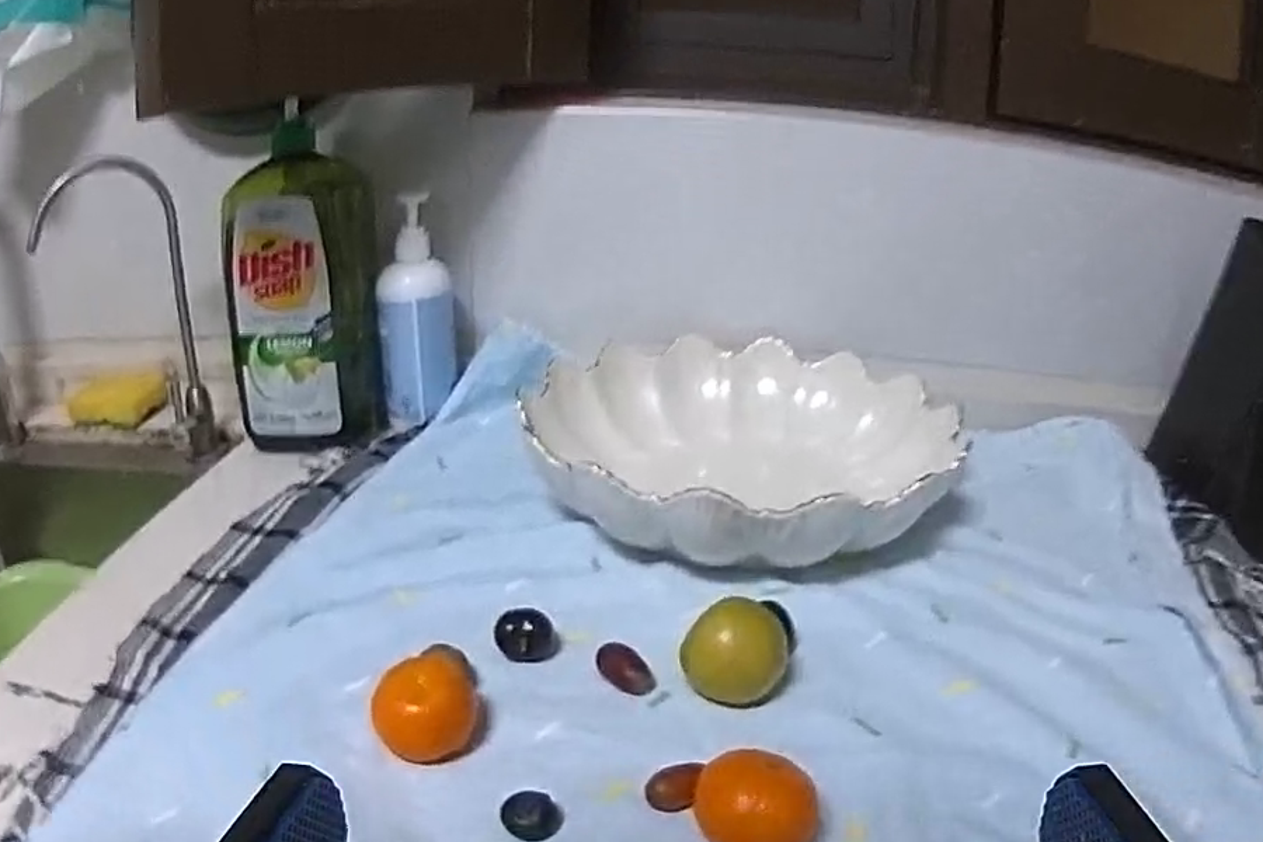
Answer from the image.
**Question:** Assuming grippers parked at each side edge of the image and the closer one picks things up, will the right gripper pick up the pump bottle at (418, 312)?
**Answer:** no

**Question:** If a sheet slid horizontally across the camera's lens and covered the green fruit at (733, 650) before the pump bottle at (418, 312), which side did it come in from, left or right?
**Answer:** right

